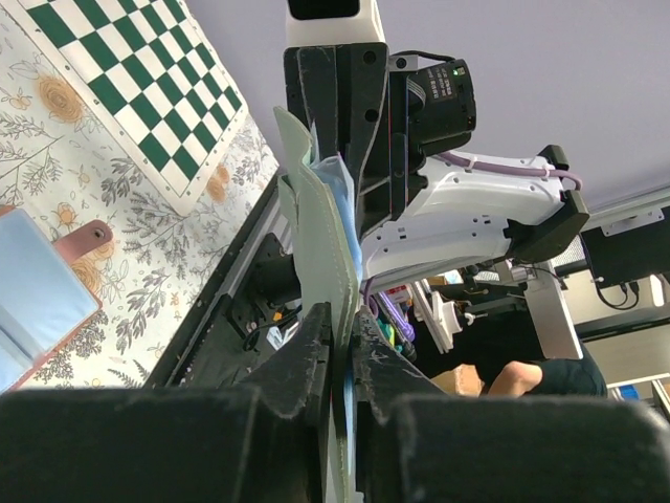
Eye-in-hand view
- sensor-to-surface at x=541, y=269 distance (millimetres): 1095
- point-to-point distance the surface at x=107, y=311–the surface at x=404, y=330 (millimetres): 803
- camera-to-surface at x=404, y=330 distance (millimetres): 1097
